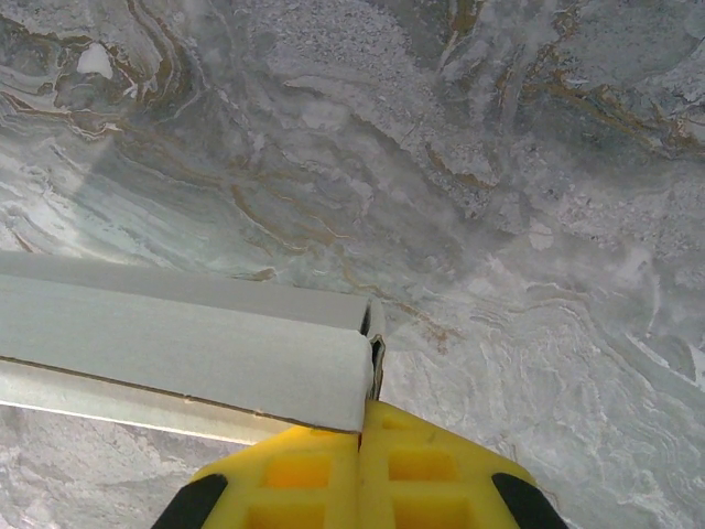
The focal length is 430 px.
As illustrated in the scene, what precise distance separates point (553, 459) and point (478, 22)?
0.731ft

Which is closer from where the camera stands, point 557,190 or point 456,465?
point 456,465

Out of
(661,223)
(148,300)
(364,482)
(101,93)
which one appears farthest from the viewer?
(101,93)

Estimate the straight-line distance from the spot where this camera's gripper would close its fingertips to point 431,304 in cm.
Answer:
13.4

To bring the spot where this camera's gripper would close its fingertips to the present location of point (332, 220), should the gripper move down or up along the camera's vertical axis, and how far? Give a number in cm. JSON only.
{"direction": "up", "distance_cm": 5.8}

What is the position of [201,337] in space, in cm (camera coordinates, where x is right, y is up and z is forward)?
(-3.3, -1.6, 9.2)

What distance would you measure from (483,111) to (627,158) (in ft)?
0.238

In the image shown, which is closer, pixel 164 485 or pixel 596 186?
pixel 596 186

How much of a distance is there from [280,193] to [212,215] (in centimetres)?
4.0

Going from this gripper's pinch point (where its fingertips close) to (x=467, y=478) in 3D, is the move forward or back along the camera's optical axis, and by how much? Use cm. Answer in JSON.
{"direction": "back", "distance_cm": 3.1}

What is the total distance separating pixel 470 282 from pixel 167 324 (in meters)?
0.159

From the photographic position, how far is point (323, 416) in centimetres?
7.9

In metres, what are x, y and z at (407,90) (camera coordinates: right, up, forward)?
(0.027, 0.088, 0.217)

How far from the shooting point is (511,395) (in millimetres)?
218

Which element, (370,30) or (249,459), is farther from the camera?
(370,30)

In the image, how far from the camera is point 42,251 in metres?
0.246

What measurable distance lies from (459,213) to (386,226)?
0.124ft

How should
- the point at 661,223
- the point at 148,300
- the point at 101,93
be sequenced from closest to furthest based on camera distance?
the point at 148,300 < the point at 661,223 < the point at 101,93

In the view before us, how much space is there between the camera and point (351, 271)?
0.225 m

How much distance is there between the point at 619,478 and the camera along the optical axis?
0.702 feet

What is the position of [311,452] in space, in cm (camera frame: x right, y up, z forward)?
(-0.7, -3.1, 7.2)

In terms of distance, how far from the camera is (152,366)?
0.087 m

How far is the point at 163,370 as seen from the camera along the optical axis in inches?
3.40

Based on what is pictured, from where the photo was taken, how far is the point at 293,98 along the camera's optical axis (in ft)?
0.736

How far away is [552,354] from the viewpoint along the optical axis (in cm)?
21.5

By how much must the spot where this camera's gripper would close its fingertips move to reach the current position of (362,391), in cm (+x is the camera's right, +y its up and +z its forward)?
(0.1, 1.1, -1.1)

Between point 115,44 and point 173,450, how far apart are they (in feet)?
0.750
